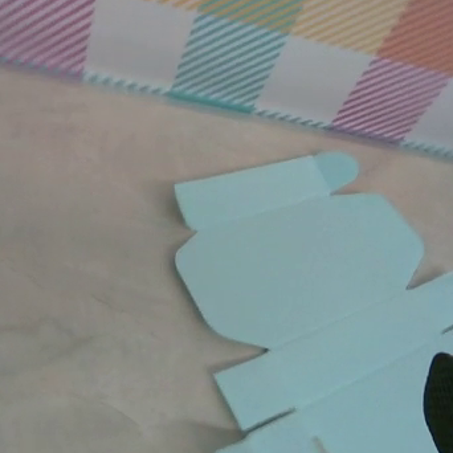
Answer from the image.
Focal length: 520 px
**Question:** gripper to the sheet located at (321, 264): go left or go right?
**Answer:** I'd say right.

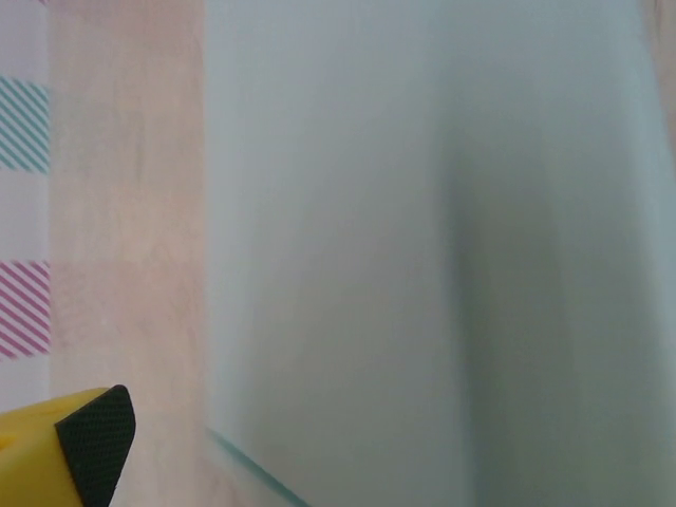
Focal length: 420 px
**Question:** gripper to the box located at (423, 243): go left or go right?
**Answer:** I'd say right.

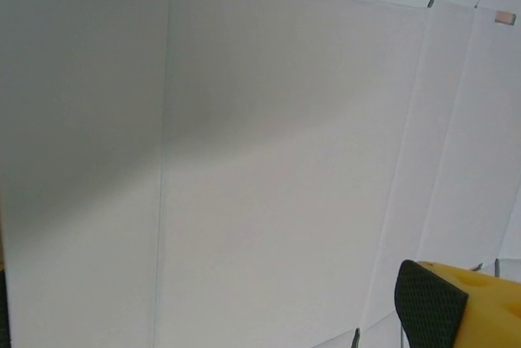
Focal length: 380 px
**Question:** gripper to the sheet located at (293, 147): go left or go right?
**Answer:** I'd say right.

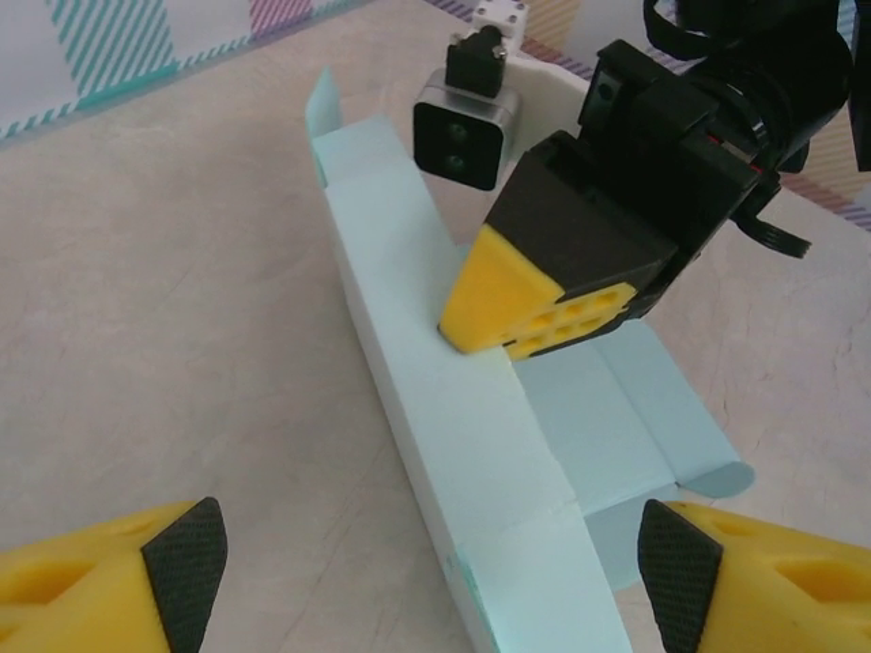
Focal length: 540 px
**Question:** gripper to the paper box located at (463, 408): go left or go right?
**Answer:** I'd say right.

